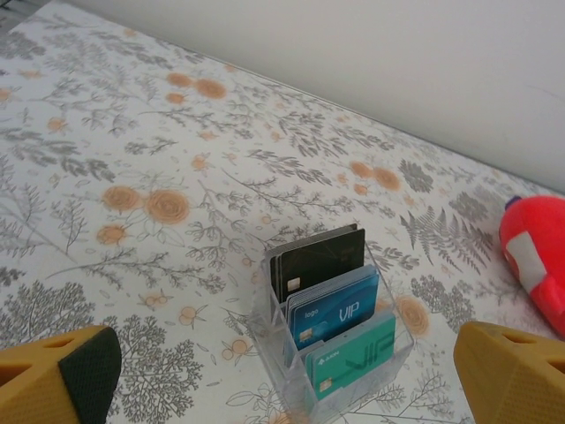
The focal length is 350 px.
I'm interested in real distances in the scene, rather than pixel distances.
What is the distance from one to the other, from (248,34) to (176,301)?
0.427 metres

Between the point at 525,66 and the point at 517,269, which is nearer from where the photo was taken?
the point at 517,269

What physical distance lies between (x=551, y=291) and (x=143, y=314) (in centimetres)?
41.5

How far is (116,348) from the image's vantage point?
9.4 centimetres

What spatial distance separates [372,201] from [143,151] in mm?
273

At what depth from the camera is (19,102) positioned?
33.4cm

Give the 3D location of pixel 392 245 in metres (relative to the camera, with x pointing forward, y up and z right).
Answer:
(0.401, -0.038, 0.131)

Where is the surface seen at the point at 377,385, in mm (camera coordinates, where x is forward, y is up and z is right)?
(284, -143, 81)

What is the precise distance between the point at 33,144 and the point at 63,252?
0.388 ft

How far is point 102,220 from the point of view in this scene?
0.294m

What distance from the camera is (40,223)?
273 mm

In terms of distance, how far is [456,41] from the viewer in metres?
0.510

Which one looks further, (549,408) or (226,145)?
(226,145)

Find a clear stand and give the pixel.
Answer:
[331,336]

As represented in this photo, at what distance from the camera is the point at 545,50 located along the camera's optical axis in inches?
20.06

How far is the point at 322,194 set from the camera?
40.9 cm

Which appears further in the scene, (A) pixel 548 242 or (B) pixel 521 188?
(B) pixel 521 188

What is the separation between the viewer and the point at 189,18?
0.517 meters
